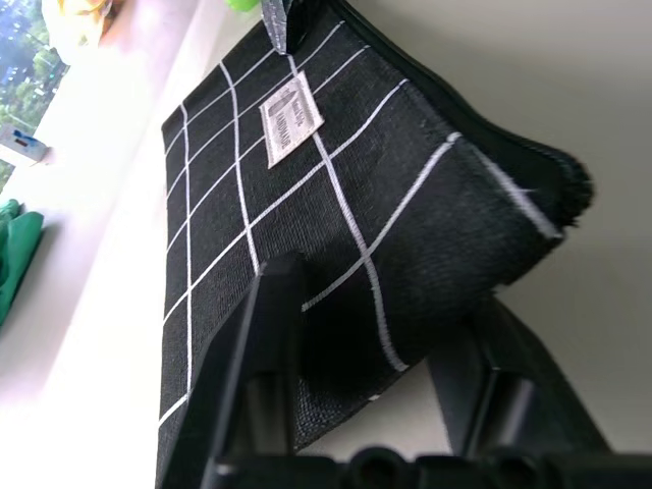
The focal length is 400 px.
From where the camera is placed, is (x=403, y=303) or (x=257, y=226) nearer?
(x=403, y=303)

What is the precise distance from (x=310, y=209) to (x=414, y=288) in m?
0.047

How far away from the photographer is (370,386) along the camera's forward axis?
81 millimetres

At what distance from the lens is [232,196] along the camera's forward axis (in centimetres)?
14.7

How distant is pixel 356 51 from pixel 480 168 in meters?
0.077

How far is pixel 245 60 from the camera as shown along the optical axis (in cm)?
20.1

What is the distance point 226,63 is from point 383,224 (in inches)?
6.78

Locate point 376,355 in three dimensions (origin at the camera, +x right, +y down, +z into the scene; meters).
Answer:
(0.010, 0.022, 0.081)

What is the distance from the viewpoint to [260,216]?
0.428 feet

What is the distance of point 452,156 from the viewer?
0.258 feet

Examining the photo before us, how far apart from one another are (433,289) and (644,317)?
0.139 feet

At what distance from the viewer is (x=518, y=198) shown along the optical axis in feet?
0.213

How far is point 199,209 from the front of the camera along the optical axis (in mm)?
161

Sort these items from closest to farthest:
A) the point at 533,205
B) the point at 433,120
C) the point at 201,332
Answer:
the point at 533,205, the point at 433,120, the point at 201,332

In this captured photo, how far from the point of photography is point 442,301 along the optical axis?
0.073 m

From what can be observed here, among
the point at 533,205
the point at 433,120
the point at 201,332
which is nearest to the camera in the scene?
the point at 533,205

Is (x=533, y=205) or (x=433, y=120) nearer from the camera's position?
(x=533, y=205)

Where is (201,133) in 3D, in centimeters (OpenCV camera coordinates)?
(-6.1, -5.6, 19.7)

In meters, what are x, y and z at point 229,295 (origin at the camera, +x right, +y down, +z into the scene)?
(-0.029, 0.015, 0.123)

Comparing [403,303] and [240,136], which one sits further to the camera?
[240,136]

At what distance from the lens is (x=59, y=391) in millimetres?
230

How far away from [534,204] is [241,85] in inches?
6.45

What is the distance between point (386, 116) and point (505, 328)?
0.198 feet
